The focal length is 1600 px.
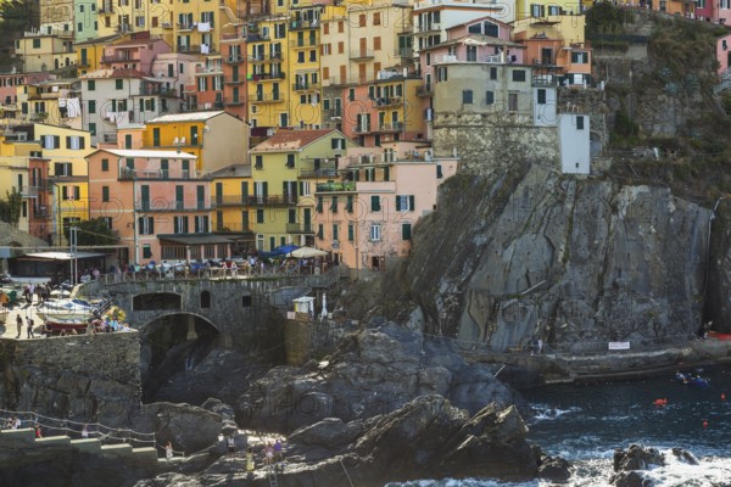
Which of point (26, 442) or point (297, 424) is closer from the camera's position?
point (26, 442)

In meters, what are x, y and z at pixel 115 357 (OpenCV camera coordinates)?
(-11.84, 5.39, 75.81)

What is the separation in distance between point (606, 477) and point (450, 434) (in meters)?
7.25

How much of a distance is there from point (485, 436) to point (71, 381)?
19.3 m

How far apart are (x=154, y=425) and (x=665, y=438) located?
25455mm

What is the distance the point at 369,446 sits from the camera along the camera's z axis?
70.4 metres

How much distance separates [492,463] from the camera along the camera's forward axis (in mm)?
70625

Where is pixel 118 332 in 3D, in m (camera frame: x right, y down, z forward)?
(-11.72, 4.26, 76.19)

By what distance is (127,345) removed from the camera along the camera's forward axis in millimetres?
76188

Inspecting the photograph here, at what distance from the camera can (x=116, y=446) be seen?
223 feet

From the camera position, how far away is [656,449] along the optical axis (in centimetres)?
7394

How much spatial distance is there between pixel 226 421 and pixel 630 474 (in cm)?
1885

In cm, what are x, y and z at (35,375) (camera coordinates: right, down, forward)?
(-1513, 607, 7362)

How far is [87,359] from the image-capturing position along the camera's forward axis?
246 ft

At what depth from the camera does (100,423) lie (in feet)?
240

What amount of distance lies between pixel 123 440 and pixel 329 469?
9443mm

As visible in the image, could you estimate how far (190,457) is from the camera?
6969 centimetres

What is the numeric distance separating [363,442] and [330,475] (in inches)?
132

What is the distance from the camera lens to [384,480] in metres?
68.9
